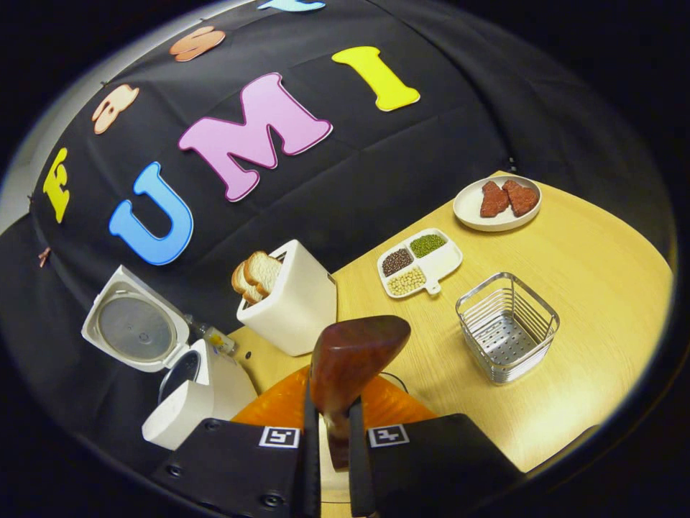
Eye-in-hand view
[request] I want the one farther from the camera, the dark wooden spoon at pixel (354,356) or the rice cooker at pixel (185,403).
[reply] The rice cooker.
[request] Quick one: depth of the surface at (233,283) (mm)?
[reply] Approx. 384 mm.
[request] I wonder if the white toaster at pixel (290,302) is further away from the camera than the surface at (176,407).
[reply] Yes.
[request] Would you say the surface at (201,344) lies more than 200 mm from where the camera is?
[reply] Yes.
[request] What is the distance between the camera and the surface at (277,205) (mm)?
[reply] Approx. 606 mm.
